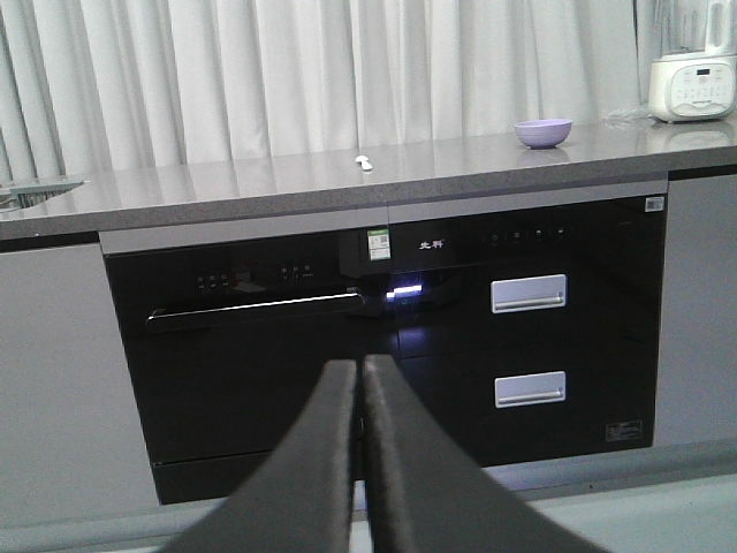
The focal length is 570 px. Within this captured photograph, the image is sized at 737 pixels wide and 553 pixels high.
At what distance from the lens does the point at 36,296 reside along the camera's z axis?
1157mm

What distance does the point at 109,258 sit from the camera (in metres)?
1.148

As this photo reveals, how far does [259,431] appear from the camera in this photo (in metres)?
1.289

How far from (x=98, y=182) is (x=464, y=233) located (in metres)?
0.973

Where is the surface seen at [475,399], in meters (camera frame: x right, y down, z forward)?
(0.272, 0.340, 1.306)

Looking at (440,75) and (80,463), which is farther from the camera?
(440,75)

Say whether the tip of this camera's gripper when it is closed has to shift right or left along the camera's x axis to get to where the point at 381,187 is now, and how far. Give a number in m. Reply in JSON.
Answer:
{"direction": "right", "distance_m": 0.051}

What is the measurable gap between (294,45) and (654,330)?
121.4 centimetres

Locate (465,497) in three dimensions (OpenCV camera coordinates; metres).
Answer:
(0.013, 0.030, 0.070)

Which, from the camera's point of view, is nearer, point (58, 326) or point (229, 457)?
point (58, 326)

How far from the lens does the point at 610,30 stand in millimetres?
1700

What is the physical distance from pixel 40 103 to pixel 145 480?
1.126 m

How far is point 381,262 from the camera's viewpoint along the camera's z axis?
3.913ft

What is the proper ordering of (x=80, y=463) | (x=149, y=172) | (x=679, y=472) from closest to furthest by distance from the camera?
(x=80, y=463)
(x=679, y=472)
(x=149, y=172)

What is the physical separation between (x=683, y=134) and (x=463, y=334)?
27.89 inches

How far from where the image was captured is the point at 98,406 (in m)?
1.240

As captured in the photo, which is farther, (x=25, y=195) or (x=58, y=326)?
(x=25, y=195)

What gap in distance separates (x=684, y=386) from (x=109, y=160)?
1689 millimetres

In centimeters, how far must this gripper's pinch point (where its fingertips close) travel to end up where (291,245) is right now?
105.9

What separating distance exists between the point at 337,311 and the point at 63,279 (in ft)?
1.829

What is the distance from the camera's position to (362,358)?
125.5 cm

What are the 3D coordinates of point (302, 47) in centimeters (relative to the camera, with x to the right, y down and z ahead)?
(-15.8, -59.6, 166.7)

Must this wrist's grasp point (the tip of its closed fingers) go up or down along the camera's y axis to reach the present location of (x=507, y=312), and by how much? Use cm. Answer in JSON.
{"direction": "down", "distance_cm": 10.5}

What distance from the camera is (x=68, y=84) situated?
1685 millimetres

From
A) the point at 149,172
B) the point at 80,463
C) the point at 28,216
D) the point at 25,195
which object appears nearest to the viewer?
the point at 28,216

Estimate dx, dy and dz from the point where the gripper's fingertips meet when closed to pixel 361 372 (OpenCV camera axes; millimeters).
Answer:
(1, -7, -11)

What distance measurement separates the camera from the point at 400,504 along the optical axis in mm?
69
